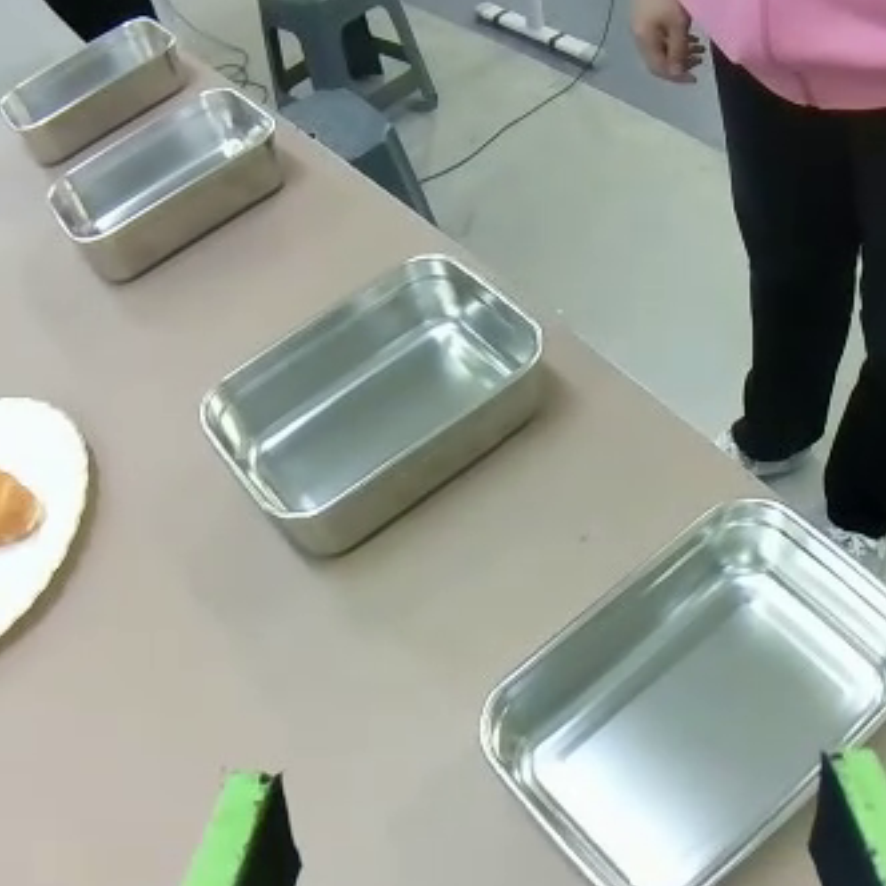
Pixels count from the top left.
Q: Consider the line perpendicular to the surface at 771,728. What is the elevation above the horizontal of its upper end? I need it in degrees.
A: About 89°
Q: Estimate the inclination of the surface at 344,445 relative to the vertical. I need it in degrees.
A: About 90°
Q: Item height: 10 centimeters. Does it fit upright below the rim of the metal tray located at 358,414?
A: No
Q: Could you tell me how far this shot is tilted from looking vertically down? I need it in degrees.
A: About 40°
